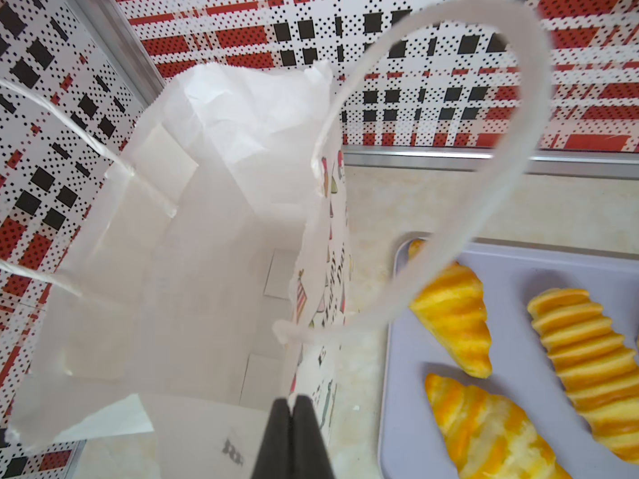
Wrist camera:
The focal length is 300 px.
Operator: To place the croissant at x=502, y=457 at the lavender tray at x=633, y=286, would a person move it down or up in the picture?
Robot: up
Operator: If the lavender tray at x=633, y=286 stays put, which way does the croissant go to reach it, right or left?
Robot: right
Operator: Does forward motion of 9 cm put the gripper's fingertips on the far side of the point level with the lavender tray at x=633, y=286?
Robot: Nope.
